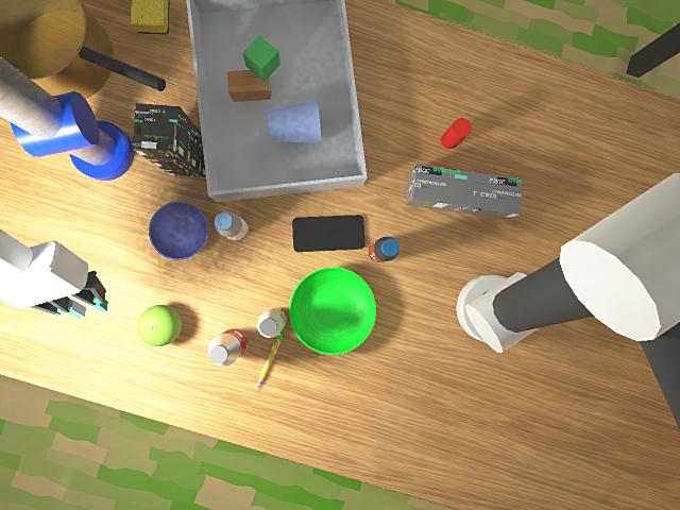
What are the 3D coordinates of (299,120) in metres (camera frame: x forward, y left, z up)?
(0.845, 0.077, 0.254)

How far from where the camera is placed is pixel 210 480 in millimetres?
1671

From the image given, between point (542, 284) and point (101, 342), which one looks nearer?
point (542, 284)

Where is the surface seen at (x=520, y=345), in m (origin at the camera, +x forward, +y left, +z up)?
(0.930, -0.374, -0.189)

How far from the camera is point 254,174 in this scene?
0.91 m

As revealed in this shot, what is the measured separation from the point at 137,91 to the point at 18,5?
25.6 cm

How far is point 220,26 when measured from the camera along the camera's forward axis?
924 mm

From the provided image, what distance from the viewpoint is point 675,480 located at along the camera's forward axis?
934mm

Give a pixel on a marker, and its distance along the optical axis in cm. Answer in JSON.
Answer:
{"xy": [270, 358], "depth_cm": 89.1}

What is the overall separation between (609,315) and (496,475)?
64.5 cm

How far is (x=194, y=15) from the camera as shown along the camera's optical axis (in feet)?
2.90

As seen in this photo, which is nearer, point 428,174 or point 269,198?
point 428,174

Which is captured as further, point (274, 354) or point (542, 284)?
point (274, 354)

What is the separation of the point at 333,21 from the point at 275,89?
0.19 meters

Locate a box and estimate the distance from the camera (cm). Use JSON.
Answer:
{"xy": [464, 191], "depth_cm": 86.4}

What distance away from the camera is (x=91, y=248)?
35.19 inches

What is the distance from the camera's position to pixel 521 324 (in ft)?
2.30

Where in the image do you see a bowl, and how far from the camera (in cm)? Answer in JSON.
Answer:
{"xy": [333, 310], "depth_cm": 90.9}

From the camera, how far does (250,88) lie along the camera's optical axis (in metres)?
0.87

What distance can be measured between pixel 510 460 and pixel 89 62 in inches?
44.59
